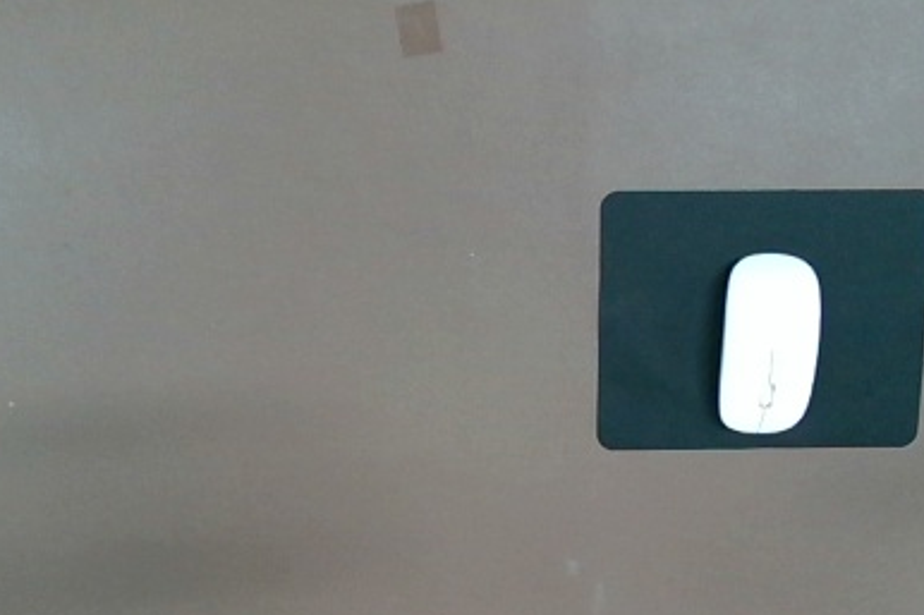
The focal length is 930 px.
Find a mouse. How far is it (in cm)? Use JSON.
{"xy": [771, 343], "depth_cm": 57.6}
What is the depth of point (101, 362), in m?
0.586
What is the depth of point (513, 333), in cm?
58.2
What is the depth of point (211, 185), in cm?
56.3
